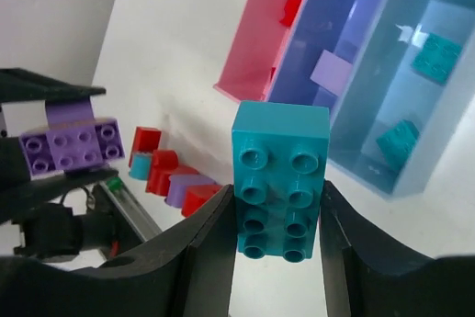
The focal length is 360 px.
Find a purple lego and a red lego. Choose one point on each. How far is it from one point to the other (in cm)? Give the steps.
Purple lego: pixel (181, 182), depth: about 45.0 cm
Red lego: pixel (197, 195), depth: about 42.2 cm
Difference in the image plane: about 2.9 cm
Depth difference = 45.0 - 42.2 = 2.8 cm
Straight-line distance = sqrt(difference in the image plane^2 + depth difference^2) = sqrt(2.9^2 + 2.8^2) = 4.0 cm
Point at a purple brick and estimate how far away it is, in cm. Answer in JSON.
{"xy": [74, 110], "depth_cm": 27.7}
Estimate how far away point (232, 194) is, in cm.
12.9
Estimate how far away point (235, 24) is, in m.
0.477
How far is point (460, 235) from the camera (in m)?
0.298
